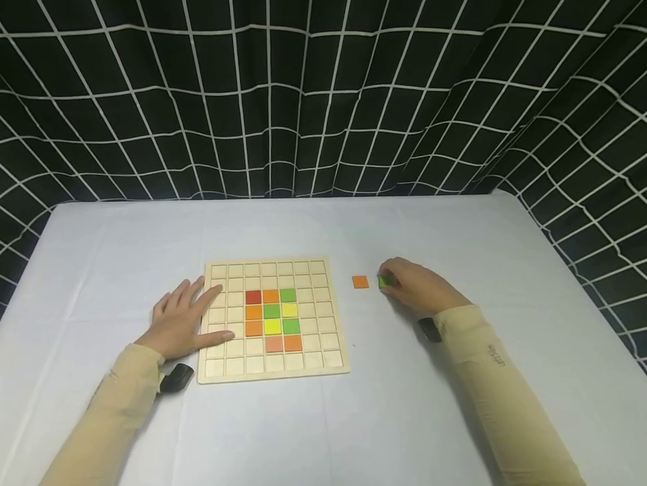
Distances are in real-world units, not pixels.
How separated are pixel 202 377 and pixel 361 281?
31.0 cm

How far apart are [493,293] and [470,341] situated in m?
0.223

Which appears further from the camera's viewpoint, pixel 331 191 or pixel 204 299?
pixel 331 191

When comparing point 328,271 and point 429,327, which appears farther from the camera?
point 328,271

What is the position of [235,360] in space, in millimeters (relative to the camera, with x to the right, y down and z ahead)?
(-131, 194, 467)

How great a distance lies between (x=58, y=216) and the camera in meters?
0.567

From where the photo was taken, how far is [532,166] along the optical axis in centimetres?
74.2

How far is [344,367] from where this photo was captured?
1.599ft

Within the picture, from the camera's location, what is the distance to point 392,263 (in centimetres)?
54.2

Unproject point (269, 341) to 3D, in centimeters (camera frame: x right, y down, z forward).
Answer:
(-8.3, 16.8, 49.0)

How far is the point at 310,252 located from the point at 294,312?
136 millimetres

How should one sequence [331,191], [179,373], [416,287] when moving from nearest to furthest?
1. [179,373]
2. [416,287]
3. [331,191]

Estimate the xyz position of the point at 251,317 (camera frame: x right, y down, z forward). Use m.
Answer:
(-0.116, 0.133, 0.510)

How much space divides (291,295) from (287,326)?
0.192 ft

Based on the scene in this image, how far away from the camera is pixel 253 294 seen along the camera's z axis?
0.533 meters

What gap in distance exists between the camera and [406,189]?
2.529 feet

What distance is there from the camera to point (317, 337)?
50.5 centimetres

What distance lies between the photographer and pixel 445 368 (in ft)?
1.656

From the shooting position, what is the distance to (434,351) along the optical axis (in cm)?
51.6

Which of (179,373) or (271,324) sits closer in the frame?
(179,373)

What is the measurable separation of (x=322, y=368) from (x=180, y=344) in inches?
8.25

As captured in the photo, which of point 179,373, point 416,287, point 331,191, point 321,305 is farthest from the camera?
point 331,191

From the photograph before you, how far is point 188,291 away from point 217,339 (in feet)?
0.340
